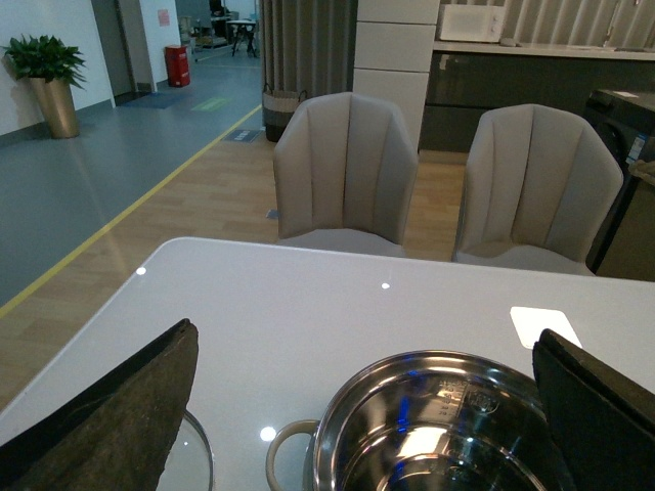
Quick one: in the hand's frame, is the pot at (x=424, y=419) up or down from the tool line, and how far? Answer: 268mm down
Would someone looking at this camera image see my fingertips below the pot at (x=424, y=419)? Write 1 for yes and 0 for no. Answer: 0
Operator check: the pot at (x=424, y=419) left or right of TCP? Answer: right
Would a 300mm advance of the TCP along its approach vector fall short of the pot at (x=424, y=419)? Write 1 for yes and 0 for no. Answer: 0
